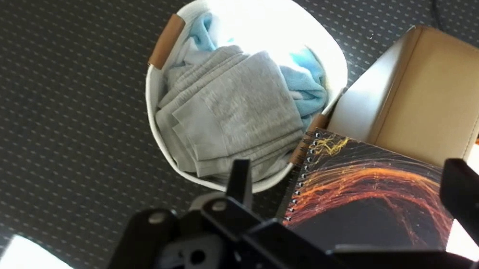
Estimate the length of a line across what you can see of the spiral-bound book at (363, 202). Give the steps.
Physical size ≈ 15.0 cm
Endpoints: (296, 181), (450, 230)
Apparent size = √((450 - 296)² + (230 - 181)²) = 162 px
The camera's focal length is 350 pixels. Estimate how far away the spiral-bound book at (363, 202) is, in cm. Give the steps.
Distance = focal length · physical size / apparent size = 350 · 15.0 / 162 = 32.4 cm
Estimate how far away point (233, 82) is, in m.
0.71
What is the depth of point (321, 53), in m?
0.80
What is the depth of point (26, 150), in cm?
97.4
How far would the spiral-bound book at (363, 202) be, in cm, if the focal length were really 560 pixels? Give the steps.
Distance = focal length · physical size / apparent size = 560 · 15.0 / 162 = 51.9 cm
